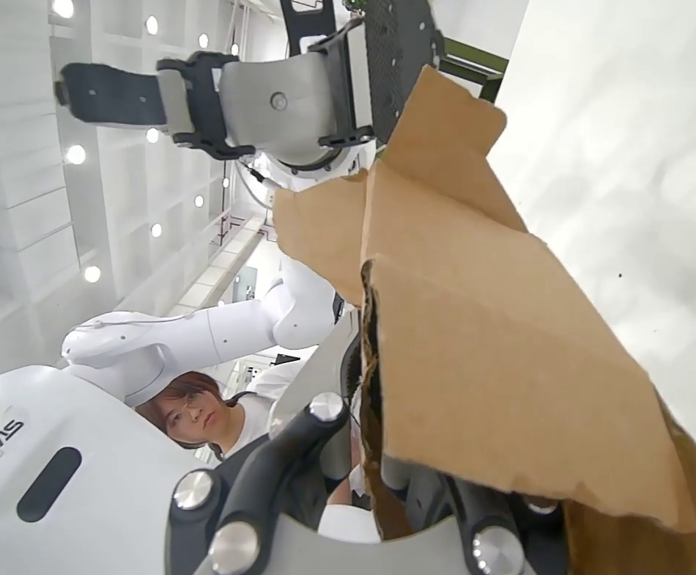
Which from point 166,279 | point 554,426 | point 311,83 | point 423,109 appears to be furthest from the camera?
point 166,279

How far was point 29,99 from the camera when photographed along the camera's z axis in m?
3.524

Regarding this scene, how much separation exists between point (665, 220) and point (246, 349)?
534mm

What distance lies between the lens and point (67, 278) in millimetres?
4286

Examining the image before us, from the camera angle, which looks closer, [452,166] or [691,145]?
[452,166]

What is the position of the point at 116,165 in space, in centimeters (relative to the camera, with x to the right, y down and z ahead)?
(-285.8, -151.2, 452.1)

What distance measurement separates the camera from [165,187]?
17.443ft

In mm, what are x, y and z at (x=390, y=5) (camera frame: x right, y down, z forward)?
(15, -102, 124)

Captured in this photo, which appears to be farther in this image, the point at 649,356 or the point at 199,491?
the point at 649,356

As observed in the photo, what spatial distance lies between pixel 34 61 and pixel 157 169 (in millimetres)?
1786

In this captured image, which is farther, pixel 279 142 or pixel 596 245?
pixel 596 245

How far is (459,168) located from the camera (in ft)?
0.397

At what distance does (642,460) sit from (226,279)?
647.7cm

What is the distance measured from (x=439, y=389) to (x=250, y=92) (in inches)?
6.84

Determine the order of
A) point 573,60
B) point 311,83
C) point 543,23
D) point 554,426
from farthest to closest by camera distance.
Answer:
point 543,23
point 573,60
point 311,83
point 554,426

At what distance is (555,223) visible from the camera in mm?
337

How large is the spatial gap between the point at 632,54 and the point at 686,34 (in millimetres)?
53

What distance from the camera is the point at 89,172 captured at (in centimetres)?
423.4

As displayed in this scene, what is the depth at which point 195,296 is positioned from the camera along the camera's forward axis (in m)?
5.959

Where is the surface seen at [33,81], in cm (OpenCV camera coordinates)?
(-312.3, -203.7, 352.0)

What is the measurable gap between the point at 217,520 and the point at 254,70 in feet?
0.605

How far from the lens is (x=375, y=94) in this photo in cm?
15.5

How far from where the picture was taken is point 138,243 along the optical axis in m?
5.106
